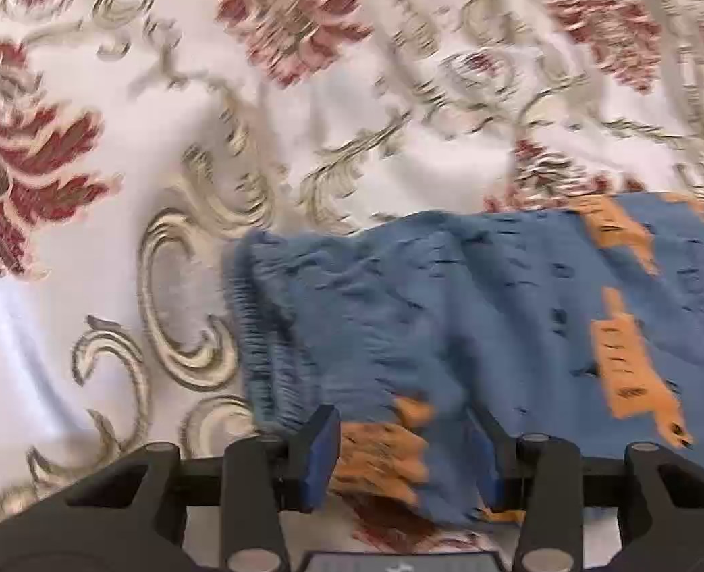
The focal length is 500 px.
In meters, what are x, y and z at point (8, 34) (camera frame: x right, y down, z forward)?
(-0.207, -0.146, 0.216)

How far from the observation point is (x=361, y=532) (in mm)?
160

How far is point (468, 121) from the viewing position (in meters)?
0.339

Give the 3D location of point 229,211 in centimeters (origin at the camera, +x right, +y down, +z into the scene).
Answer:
(-5.5, -3.3, 21.7)

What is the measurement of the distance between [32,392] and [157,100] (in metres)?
0.163

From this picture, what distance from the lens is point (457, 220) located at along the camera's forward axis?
0.808ft

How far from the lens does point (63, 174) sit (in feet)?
0.568

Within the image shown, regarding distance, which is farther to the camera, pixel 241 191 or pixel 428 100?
pixel 428 100

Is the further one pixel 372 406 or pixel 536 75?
pixel 536 75

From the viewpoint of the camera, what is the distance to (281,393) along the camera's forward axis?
6.86 inches

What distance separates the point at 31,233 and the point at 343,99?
9.24 inches

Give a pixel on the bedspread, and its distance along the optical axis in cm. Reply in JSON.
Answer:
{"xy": [193, 96], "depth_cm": 24.2}

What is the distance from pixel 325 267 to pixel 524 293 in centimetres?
9.5

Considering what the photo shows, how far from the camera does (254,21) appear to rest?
12.24 inches

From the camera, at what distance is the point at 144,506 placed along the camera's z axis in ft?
0.227

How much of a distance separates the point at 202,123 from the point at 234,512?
205mm

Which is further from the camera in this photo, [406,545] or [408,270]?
[408,270]

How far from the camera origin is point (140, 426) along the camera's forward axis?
5.38 inches

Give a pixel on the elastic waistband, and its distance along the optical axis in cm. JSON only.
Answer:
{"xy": [260, 327], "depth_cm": 18.7}
